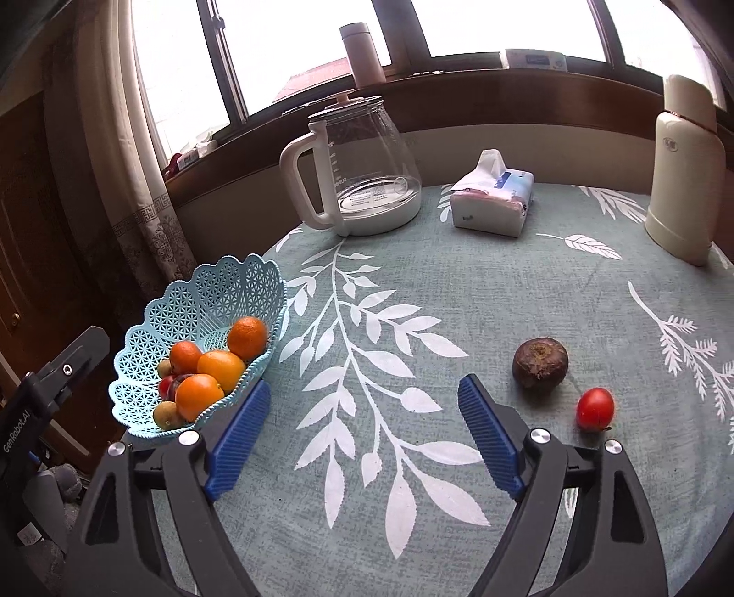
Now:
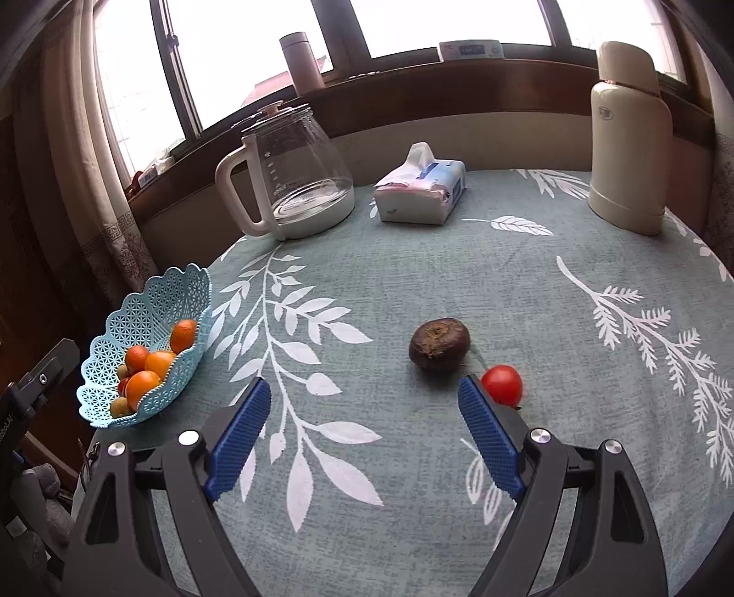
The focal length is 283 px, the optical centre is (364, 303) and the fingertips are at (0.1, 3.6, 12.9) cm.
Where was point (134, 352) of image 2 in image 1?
[182, 348]
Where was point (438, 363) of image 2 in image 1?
[543, 384]
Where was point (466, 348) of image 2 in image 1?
[566, 369]
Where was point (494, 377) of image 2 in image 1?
[592, 399]
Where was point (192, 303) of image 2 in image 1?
[250, 297]
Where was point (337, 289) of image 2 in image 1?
[422, 296]
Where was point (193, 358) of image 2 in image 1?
[265, 365]
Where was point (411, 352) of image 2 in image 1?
[515, 371]
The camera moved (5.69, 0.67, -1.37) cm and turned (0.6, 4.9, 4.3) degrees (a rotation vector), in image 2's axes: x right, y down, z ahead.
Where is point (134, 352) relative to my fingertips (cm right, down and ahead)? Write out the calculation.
Match in image 1: (182, 348)
Lens distortion: too large to triangulate
Estimated depth ≈ 22.0 cm
Right of the camera ≈ -24.1 cm
Down from the camera ≈ 5.1 cm
From the fingertips = (right, down, depth) − fingertips = (-24.1, 5.1, 22.0) − (0.1, 3.6, 12.9) = (-24.2, 1.5, 9.1) cm
Is that point where the fingertips would close? no
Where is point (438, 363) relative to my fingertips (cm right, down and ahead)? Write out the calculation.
Match in image 1: (543, 384)
Lens distortion: too large to triangulate
Estimated depth ≈ 16.7 cm
Right of the camera ≈ 4.6 cm
Down from the camera ≈ 3.7 cm
From the fingertips = (right, down, depth) − fingertips = (4.6, 3.7, 16.7) − (0.1, 3.6, 12.9) = (4.5, 0.1, 3.8) cm
Is that point where the fingertips would close? no
